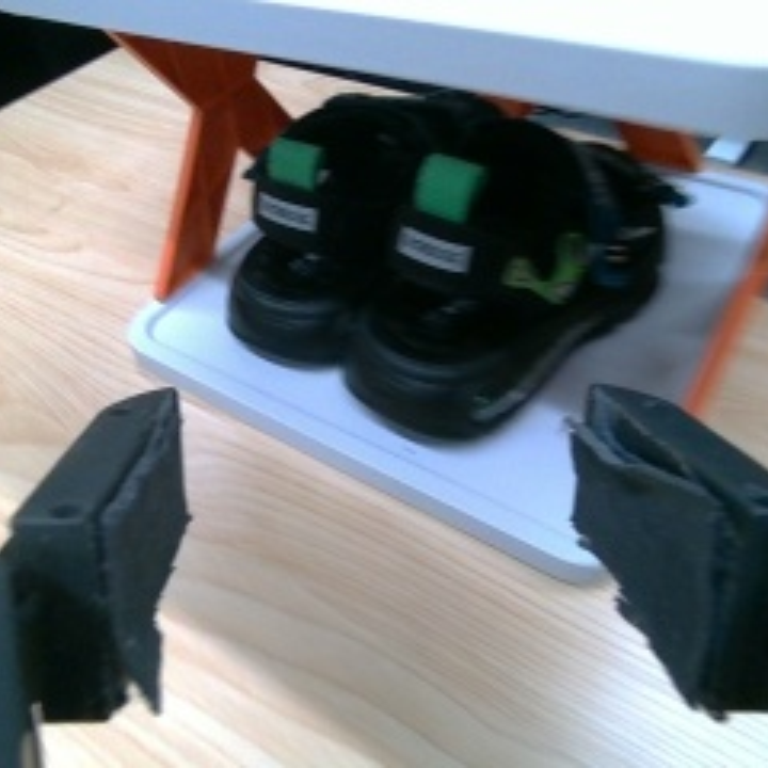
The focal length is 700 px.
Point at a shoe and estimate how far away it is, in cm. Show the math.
Pixel: (526, 248)
Edge pixels: (457, 437), (569, 141)
Size in pixels = sqrt((569 - 457)^2 + (437 - 141)^2) = 316 px
Physical size: about 11.6 cm
Depth = focal length * physical size / size in pixels = 700 * 11.6 / 316 = 25.7 cm
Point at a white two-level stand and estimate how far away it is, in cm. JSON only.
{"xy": [715, 68], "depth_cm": 13.1}
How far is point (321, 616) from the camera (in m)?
0.239
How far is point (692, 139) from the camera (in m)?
0.364
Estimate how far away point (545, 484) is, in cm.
25.1
